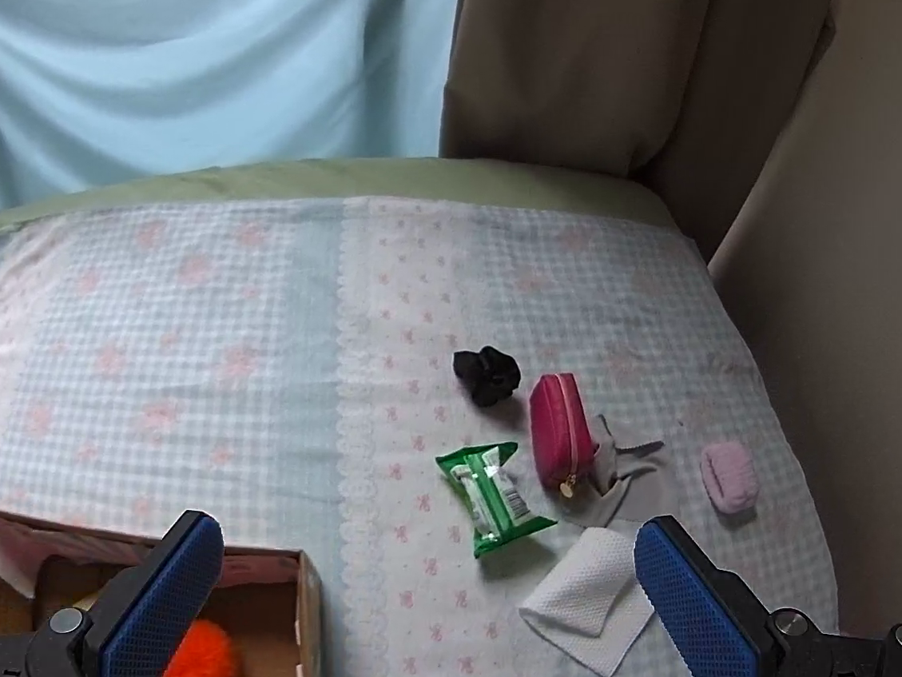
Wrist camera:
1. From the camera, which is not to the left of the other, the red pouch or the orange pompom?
The red pouch.
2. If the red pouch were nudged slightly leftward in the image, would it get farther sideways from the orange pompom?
No.
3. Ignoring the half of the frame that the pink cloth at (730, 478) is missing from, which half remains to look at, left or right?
Right.
